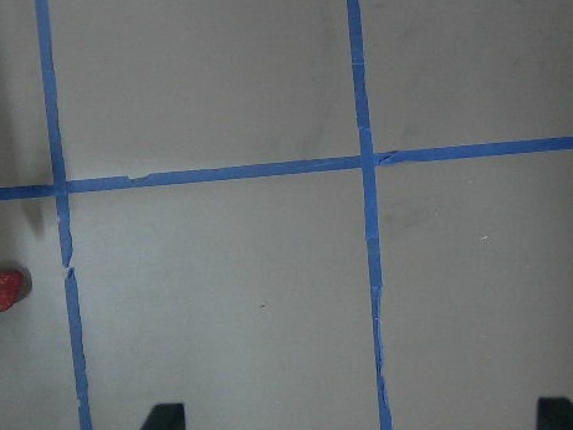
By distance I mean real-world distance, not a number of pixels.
what is distance between pixel x=417, y=80 and pixel x=440, y=267
151 mm.
Give the depth of pixel x=532, y=291 relative to the camera.
460 mm.
Distance between pixel x=199, y=139 and pixel x=532, y=291 please
294 mm.
